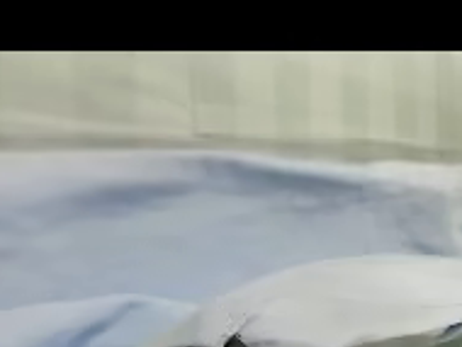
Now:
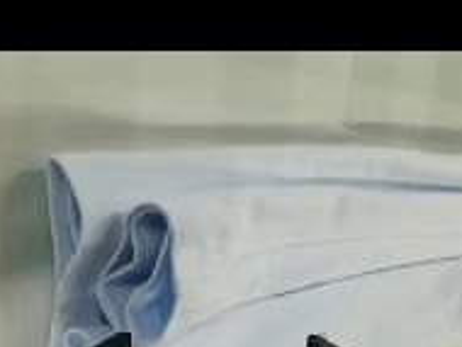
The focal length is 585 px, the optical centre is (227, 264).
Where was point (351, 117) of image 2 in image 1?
[202, 126]
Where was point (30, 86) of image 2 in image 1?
out of view
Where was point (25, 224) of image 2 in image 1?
out of view
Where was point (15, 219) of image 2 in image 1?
out of view
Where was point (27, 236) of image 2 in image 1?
out of view
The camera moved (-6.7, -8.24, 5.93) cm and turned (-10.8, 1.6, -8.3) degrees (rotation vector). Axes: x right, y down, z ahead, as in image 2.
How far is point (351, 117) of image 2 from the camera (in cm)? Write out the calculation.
Same point in image 1: (202, 126)
Lens distortion: small
Without the rotation = (202, 126) rotated by (10.8, -1.6, 8.3) degrees = (213, -1)
Parallax in x = 213 - 351 = -138 px
Pixels from centre = 213 - 227 = -14 px
Depth = (focal length × move right - pixels from centre × move ahead) / parallax = (585 × (-6.7) - (-14) × 5.93) / (-138) = (-3919.5 - (-83.02)) / (-138) = -3836.48 / (-138) = 27.8 cm
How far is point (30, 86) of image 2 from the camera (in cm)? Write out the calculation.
Same point in image 1: out of view, so can't triangulate
Depth ≈ 17.0 cm
